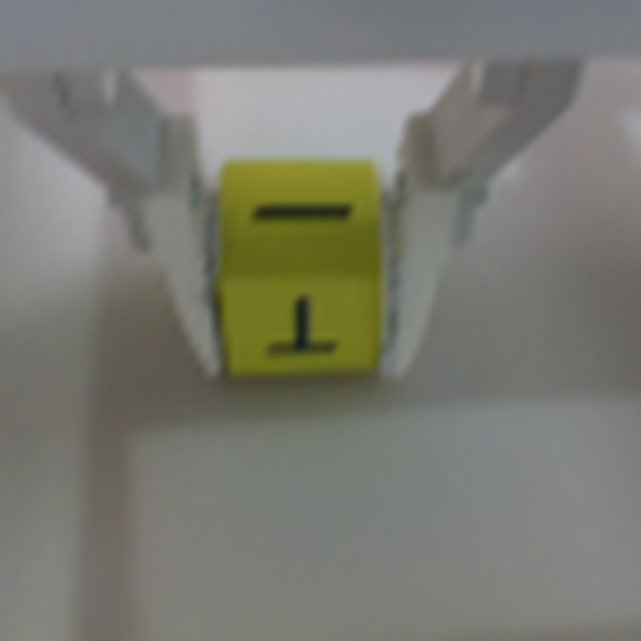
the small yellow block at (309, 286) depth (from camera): 0.165 metres.
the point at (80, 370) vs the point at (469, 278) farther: The point at (469, 278).
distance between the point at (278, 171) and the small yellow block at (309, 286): 0.028 metres.
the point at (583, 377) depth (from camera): 0.178 metres.
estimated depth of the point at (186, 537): 0.147 metres.
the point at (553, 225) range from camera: 0.208 metres.
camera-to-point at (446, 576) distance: 0.147 metres.
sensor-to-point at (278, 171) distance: 0.174 metres.
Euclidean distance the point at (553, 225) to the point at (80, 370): 0.122 metres.
